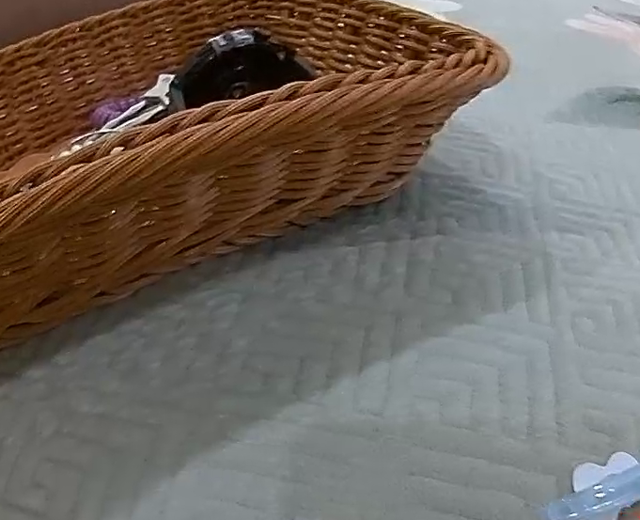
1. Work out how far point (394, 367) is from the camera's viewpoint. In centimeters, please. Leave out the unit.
15.6
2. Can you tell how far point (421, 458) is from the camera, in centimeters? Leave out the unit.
13.2
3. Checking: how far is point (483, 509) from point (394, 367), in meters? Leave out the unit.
0.048
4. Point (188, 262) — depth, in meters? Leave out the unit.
0.193
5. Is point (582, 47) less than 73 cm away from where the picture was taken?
Yep.
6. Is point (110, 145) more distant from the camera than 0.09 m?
Yep.
